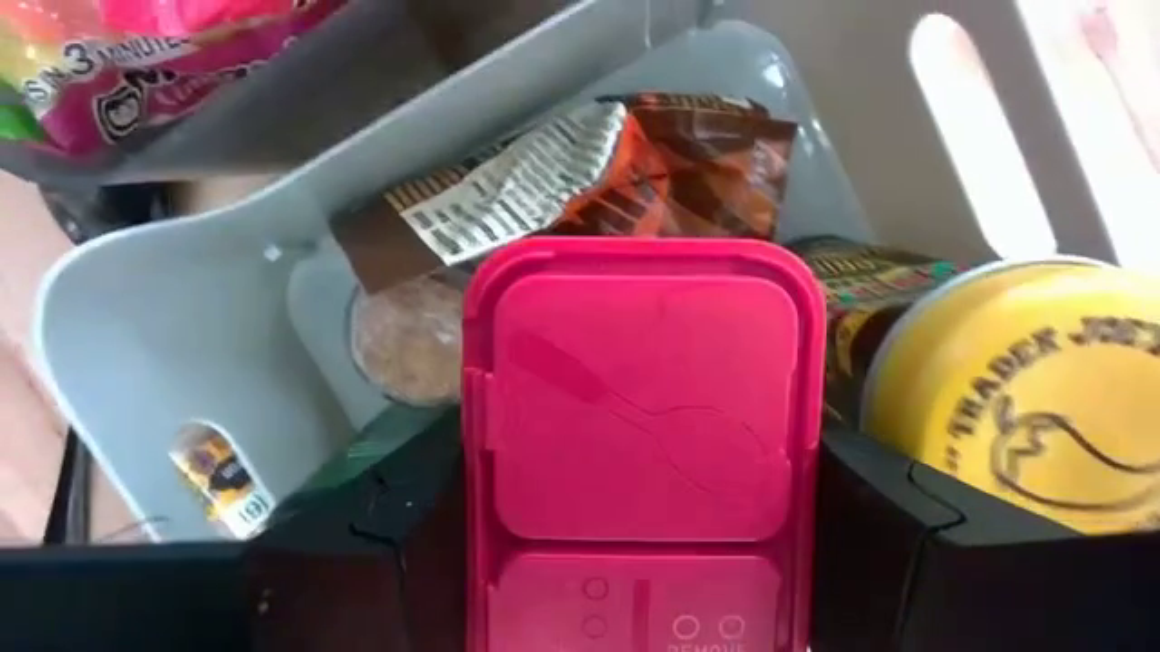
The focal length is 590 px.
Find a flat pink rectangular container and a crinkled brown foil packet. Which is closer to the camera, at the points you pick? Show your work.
Flat pink rectangular container: pixel (631, 437), depth ~ 7.5 cm
Crinkled brown foil packet: pixel (599, 162), depth ~ 14.1 cm
Comparison: 7.5 < 14.1
Closer: flat pink rectangular container
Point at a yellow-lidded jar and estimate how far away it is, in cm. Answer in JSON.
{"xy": [1015, 390], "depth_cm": 7.6}
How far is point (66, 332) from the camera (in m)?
0.116
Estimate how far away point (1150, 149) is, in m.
0.177
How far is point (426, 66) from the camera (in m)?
0.179
